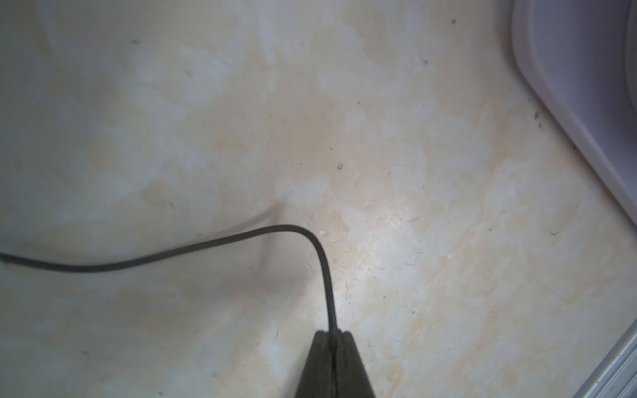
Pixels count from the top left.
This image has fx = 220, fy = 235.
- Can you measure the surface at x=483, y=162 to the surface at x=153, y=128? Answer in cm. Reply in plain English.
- The surface at x=483, y=162 and the surface at x=153, y=128 sit about 15.4 cm from each other.
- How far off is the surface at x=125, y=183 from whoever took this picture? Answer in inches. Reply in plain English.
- From the lens, the surface at x=125, y=183 is about 3.4 in away.
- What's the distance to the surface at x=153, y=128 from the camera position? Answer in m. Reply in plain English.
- Relative to the camera, the surface at x=153, y=128 sits at a depth of 0.084 m.
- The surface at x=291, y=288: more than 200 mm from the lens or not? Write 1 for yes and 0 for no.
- 0
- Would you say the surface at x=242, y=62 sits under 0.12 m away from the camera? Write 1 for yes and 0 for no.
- 1
